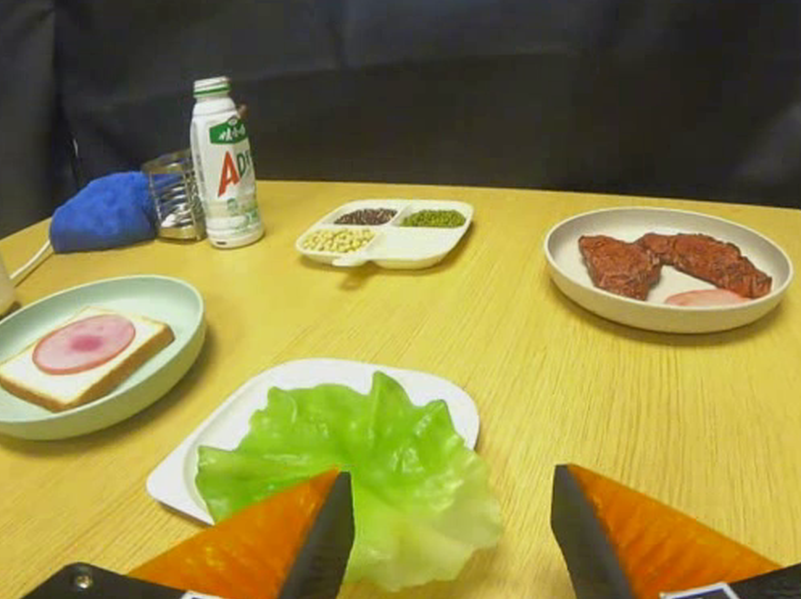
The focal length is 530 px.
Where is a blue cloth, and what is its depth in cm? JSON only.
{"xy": [103, 213], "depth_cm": 53.9}
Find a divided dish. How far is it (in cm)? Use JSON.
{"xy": [389, 235], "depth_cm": 51.3}
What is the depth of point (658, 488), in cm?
21.0
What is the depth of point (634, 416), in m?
0.264
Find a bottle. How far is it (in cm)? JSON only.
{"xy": [226, 165], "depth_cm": 50.3}
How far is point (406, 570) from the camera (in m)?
0.145
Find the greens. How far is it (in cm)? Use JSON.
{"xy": [390, 466], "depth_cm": 16.4}
